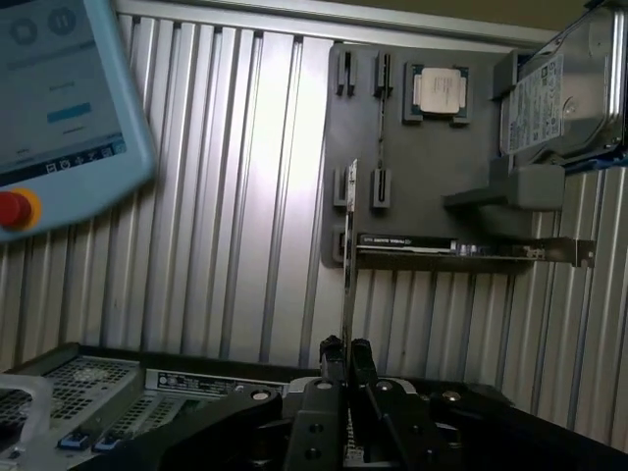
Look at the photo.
The spot at (341, 32) or the spot at (604, 76): which one is farther away from the camera? spot at (341, 32)
How far is the spot at (249, 317) from the spot at (341, 32) in millimetres? Leave out the unit. 292
Need depth of the spot at (227, 361) from the camera. [millimetres] Leave out the unit. 366
What's the length of the vector from the spot at (167, 61) to the spot at (604, 76) in millimetres? Leave out the unit. 356
Check whether the distance from the camera to the spot at (141, 85) is below 500 millimetres. Yes or no? Yes
What's the camera's distance to the spot at (249, 317) in millimetres? Leave out the unit. 378
How far from the camera would you say the spot at (167, 61) is in millimetres? Leave out the unit. 371
From this vantage point, how far off is the spot at (439, 97) in millimetres? Leave out the unit. 356
